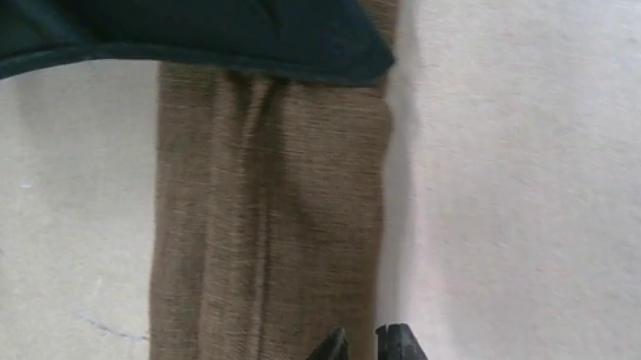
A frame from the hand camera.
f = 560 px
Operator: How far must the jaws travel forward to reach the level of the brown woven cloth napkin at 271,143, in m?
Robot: Approx. 0.065 m.
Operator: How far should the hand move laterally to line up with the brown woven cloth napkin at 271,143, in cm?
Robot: Left: 3.4 cm.
